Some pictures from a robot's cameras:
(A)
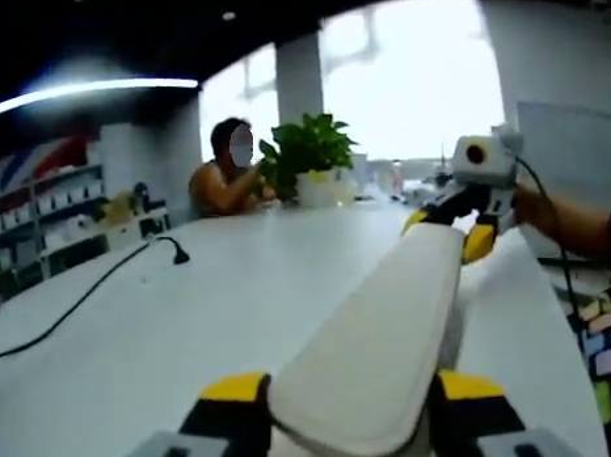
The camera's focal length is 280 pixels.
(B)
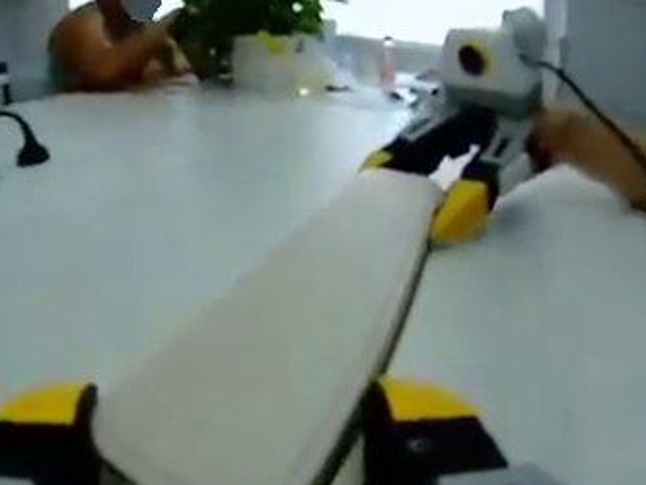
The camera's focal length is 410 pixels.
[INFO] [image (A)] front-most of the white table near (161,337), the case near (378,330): the case
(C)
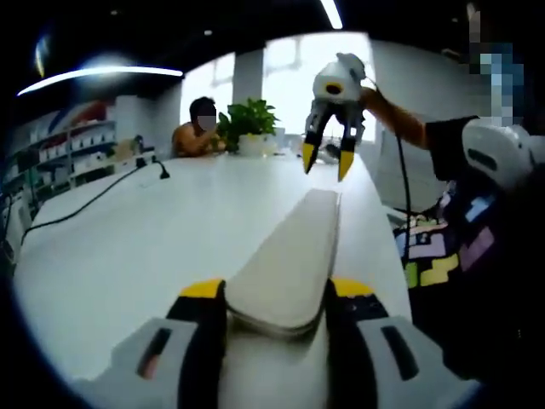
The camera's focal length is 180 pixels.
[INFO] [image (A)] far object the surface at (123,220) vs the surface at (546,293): the surface at (123,220)
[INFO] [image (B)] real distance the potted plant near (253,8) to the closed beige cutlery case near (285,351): 0.9 m
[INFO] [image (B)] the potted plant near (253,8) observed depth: 0.8 m
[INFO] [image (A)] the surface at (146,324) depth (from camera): 0.3 m
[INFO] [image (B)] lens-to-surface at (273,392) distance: 0.1 m
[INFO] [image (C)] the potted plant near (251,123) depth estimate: 1.0 m
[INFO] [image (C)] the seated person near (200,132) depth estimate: 1.1 m
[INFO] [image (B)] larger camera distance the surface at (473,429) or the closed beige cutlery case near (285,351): the closed beige cutlery case near (285,351)
